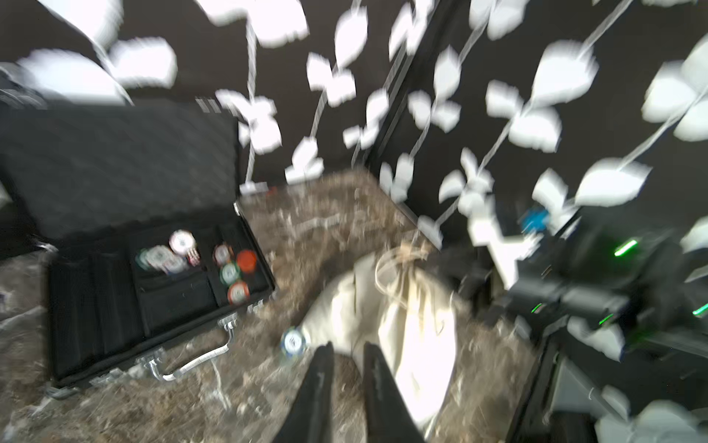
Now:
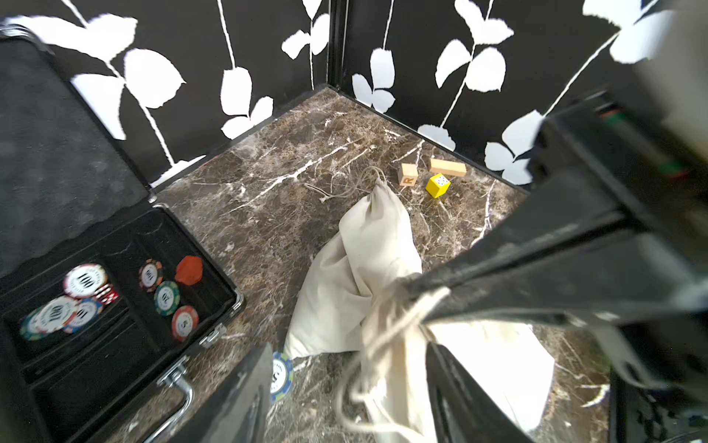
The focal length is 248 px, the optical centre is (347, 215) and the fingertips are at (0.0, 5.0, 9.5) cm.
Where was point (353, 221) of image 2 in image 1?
[365, 268]
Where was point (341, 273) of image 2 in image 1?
[349, 297]
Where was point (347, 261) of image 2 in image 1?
[355, 292]
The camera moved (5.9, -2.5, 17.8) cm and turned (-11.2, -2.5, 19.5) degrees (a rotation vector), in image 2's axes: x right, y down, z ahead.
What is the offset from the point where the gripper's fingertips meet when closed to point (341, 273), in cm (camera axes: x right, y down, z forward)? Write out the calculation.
In image 1: (349, 297)
Lens distortion: small, but non-square pixels can throw off triangulation
Depth by eye ≈ 28.1 cm
Right of the camera ≈ -0.7 cm
Down from the camera ≈ 6.2 cm
Offset = (right, down, depth) − fingertips = (-0.7, 6.2, 28.1) − (0.0, 5.0, 9.5) = (-0.7, 1.2, 18.6) cm
Would closing now pinch that exact spot? no
